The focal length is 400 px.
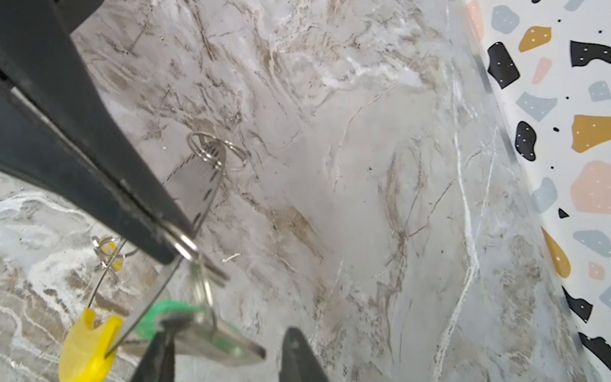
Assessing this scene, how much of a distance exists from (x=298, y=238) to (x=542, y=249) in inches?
13.74

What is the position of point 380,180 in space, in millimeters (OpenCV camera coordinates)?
(77, -14, 463)

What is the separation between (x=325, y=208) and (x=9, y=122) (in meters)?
0.363

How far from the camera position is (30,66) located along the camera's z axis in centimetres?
6.9

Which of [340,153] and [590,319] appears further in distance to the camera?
[590,319]

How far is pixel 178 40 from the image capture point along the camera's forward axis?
1.190ft

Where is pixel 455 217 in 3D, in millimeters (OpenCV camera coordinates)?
(164, 24, 508)

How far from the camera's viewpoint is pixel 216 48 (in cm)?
38.3

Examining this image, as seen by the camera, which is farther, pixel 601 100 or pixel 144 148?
pixel 601 100

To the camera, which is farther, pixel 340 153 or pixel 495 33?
pixel 495 33

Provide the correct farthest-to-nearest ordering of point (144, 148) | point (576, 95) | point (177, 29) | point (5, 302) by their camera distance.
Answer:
point (576, 95) → point (177, 29) → point (144, 148) → point (5, 302)

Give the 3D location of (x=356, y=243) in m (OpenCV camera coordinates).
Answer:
(0.046, 0.047, 0.435)

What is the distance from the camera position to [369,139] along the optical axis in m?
0.464

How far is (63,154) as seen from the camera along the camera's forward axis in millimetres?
74

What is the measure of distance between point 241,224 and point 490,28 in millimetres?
455

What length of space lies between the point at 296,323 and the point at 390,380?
111 mm

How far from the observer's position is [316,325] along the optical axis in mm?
401

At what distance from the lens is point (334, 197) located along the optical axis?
0.430m

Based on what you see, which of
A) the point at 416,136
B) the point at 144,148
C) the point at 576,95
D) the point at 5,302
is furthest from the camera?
the point at 576,95

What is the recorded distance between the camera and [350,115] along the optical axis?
0.455 meters

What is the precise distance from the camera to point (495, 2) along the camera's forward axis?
574 millimetres

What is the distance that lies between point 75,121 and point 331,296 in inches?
14.19

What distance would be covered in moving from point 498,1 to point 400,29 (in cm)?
16.1
